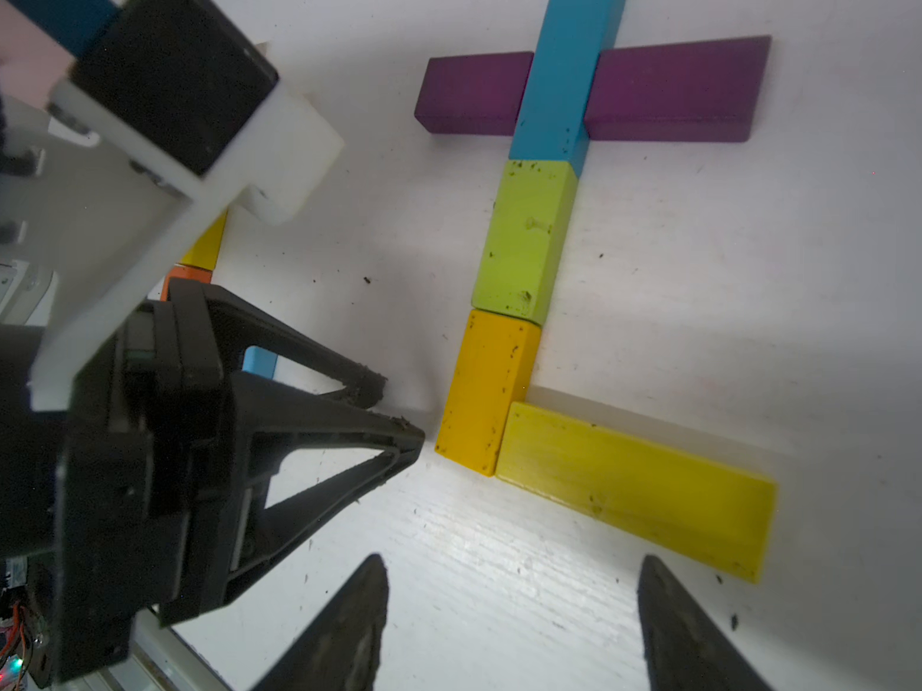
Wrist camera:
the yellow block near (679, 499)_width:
0.029 m
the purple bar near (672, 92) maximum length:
0.058 m
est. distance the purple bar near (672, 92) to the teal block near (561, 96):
0.043 m
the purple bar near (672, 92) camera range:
0.144 m
